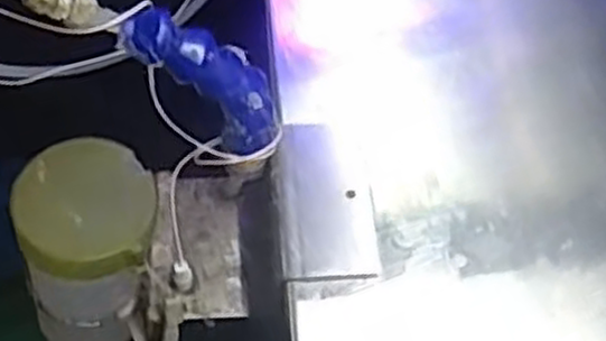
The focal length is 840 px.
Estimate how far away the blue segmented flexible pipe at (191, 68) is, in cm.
38.3
